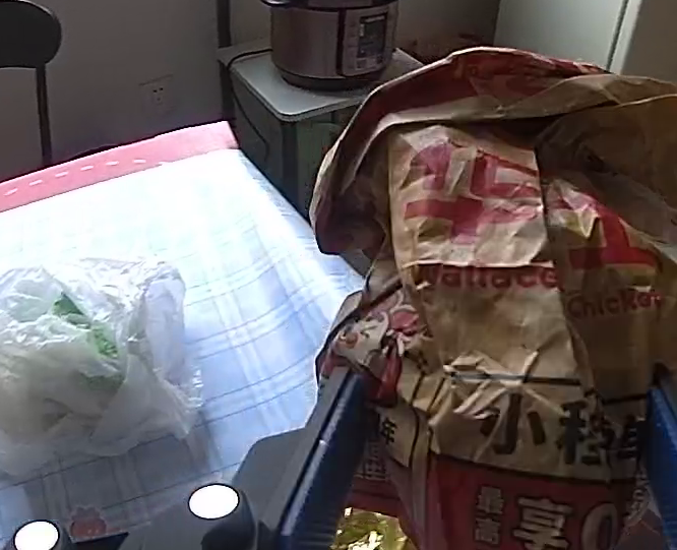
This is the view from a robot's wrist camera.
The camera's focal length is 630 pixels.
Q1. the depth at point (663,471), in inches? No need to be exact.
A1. 3

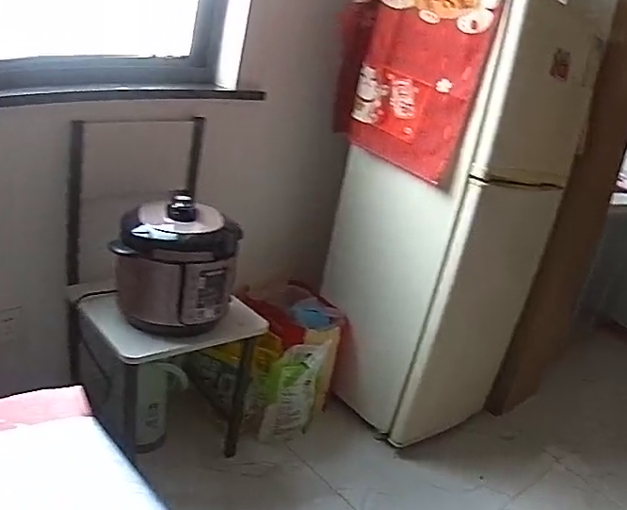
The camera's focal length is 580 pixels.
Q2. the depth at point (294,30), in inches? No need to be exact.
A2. 63

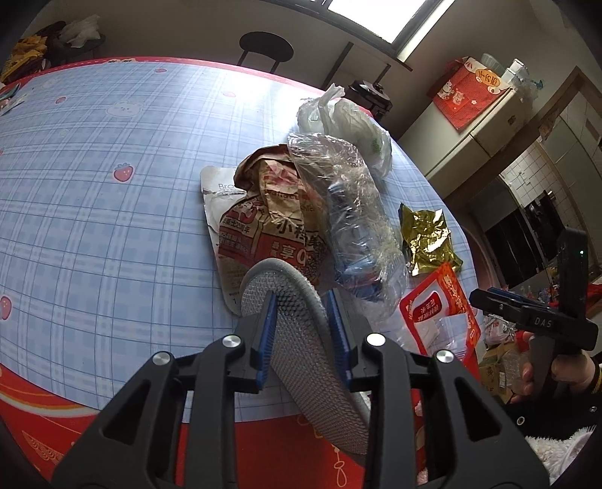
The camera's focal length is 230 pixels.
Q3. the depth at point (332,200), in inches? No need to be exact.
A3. 7

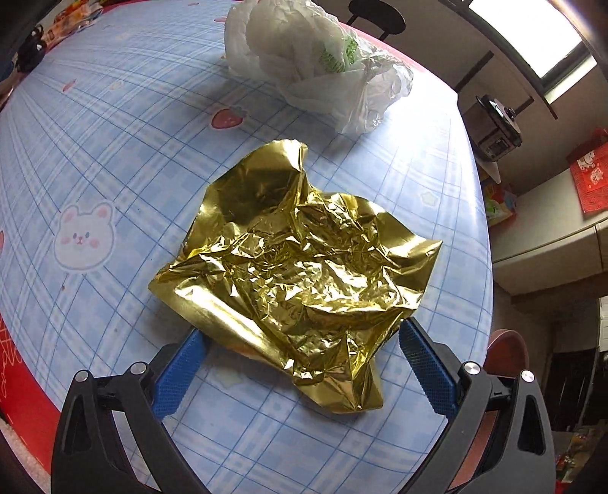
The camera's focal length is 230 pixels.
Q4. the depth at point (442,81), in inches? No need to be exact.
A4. 11

